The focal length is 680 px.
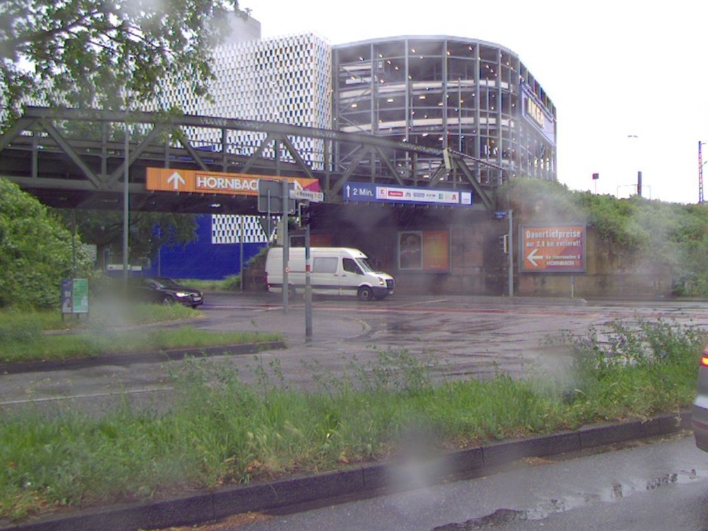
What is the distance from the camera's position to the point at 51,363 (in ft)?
36.4

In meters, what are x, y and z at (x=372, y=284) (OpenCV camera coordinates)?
(0.93, 0.88, 33.17)

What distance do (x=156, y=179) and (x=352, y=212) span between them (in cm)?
1776

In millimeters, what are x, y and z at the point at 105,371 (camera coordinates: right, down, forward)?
(-4336, 1779, 11903)

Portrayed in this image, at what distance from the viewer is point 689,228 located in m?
43.5

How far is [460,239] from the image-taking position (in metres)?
43.0

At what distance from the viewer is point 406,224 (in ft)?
145

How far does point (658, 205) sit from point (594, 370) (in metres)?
44.8

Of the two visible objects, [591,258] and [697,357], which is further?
[591,258]

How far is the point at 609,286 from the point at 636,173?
13554mm

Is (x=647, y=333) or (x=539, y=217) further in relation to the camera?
(x=539, y=217)

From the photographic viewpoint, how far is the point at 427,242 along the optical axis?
1718 inches

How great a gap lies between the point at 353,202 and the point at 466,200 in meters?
7.01

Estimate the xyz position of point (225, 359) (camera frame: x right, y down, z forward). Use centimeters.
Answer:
(-254, 179, 1350)

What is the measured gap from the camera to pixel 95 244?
61081mm

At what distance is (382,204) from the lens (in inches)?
1695

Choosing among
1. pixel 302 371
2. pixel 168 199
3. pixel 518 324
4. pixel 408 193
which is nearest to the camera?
pixel 302 371

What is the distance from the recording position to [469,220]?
42.8 m

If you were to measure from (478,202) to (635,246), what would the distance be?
9547 mm

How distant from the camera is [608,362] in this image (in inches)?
291

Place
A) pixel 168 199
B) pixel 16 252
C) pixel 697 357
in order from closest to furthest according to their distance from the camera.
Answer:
1. pixel 697 357
2. pixel 16 252
3. pixel 168 199

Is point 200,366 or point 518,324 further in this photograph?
point 518,324

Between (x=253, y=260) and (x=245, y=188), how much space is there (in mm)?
15753
